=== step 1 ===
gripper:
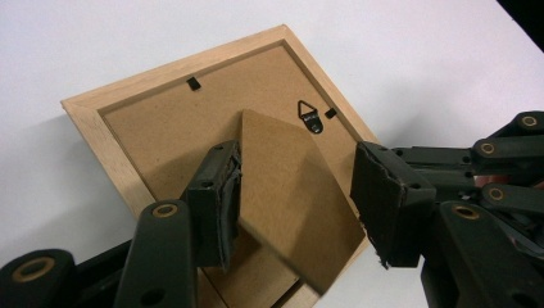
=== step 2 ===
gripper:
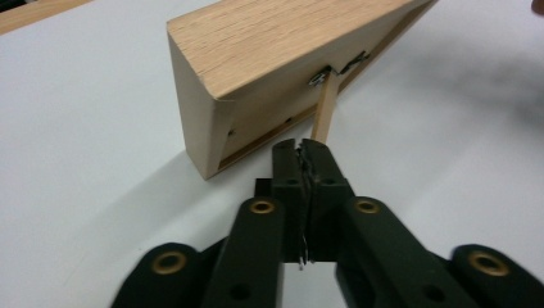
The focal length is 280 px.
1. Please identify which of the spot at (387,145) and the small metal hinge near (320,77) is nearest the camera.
the small metal hinge near (320,77)
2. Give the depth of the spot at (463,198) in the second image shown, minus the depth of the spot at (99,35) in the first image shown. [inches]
0.9 inches
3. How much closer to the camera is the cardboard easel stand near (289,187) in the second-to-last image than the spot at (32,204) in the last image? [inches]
3.5 inches
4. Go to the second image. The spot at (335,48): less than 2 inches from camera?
nope
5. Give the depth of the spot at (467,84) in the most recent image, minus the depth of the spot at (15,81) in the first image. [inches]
4.2 inches
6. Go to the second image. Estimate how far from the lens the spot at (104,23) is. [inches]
about 11.4 inches
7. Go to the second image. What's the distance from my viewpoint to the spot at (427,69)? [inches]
about 9.7 inches
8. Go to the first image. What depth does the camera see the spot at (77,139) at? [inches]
about 5.1 inches
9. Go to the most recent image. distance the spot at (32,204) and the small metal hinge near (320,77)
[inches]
about 7.6 inches
